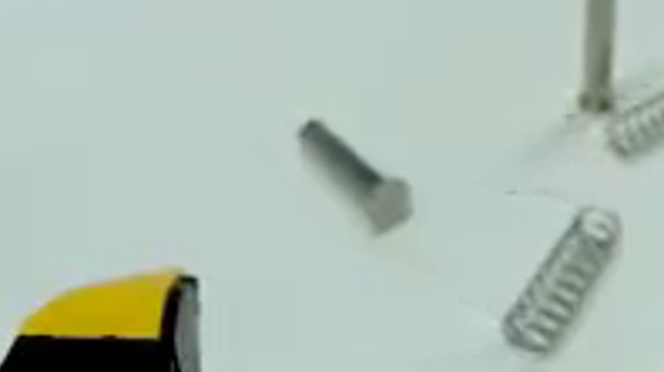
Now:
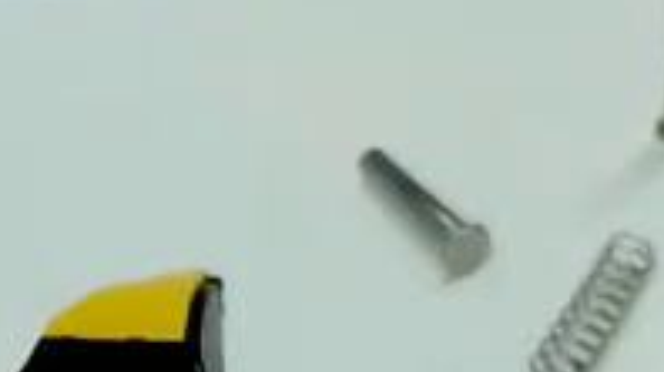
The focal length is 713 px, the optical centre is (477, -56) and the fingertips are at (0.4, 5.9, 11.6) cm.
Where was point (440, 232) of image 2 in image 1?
[369, 192]
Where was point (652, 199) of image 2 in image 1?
[572, 166]
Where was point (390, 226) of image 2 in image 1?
[328, 193]
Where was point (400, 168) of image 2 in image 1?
[339, 138]
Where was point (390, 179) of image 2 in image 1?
[328, 148]
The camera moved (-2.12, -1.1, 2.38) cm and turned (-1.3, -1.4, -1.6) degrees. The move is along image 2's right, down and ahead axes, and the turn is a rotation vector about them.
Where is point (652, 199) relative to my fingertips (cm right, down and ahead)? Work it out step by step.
In image 1: (572, 166)
Lens distortion: too large to triangulate
Depth ≈ 22.4 cm
Right of the camera ≈ 5.9 cm
Down from the camera ≈ 8.6 cm
From the fingertips = (right, down, depth) − fingertips = (5.9, 8.6, 22.4) − (0.4, 5.9, 11.6) = (5.5, 2.7, 10.8) cm
If I closed now, would that point be between the fingertips? no
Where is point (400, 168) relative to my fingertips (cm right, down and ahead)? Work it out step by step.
In image 1: (339, 138)
Lens distortion: small
With the camera's turn undone = (339, 138) rotated by (1.3, 1.4, 1.6) degrees = (353, 116)
Disparity in y = 116 − 168 = -52 px
Pixels from centre = 116 − (-56) = 172 px
Depth = (focal length × move down − pixels from centre × move ahead) / disparity = (713 × (-1.1) − 172 × 2.38) / (-52) = (-784.3 − 409.36) / (-52) = -1193.66 / (-52) = 23.0 cm
Right of the camera ≈ -2.6 cm
Down from the camera ≈ 7.5 cm
From the fingertips = (right, down, depth) − fingertips = (-2.6, 7.5, 23.0) − (0.4, 5.9, 11.6) = (-3.0, 1.6, 11.4) cm
If I closed now, would that point be between the fingertips? no
